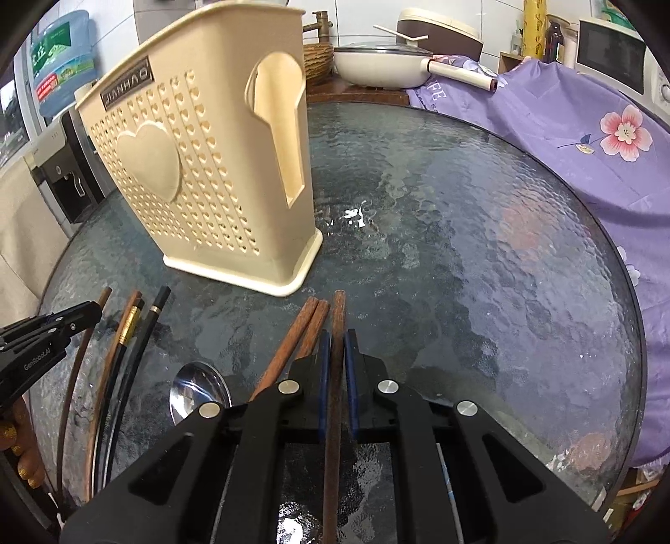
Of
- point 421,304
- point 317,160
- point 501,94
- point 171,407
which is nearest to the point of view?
point 171,407

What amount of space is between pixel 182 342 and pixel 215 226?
0.268ft

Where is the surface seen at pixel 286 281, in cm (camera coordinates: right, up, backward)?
(-3.0, -0.7, -16.0)

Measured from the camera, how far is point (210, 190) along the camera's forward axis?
10.8cm

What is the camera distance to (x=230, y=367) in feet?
0.440

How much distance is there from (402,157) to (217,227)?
238 mm

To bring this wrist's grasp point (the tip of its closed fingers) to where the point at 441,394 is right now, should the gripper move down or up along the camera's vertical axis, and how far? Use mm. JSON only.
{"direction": "down", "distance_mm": 29}

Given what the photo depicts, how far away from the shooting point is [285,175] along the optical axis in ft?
0.396

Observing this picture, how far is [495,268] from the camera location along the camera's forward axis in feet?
0.544

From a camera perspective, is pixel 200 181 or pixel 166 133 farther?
pixel 200 181

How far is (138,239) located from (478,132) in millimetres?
533

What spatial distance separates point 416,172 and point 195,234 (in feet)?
0.742

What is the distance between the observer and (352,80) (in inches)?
22.35

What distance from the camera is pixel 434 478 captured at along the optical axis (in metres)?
0.039

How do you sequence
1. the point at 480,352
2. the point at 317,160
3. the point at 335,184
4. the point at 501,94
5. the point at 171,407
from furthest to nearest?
the point at 501,94, the point at 317,160, the point at 335,184, the point at 480,352, the point at 171,407

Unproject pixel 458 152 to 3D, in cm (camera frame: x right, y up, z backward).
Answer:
(16.7, 15.9, -29.5)

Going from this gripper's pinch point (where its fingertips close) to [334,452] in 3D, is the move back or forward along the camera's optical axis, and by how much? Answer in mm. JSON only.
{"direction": "back", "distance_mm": 34}

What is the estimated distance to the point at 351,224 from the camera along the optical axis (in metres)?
0.205

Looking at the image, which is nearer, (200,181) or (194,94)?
(194,94)

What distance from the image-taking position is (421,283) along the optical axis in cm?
16.3

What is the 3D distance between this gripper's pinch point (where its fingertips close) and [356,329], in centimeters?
2.0

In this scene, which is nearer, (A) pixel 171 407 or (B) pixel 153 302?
(A) pixel 171 407

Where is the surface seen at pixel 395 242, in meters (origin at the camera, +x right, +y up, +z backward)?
(0.045, 0.021, -0.189)

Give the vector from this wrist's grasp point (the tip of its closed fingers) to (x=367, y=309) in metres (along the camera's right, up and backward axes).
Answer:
(0.019, 0.013, -0.025)

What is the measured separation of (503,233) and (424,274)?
9.5 centimetres

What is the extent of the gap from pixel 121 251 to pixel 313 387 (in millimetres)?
277

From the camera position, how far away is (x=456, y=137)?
0.332 metres
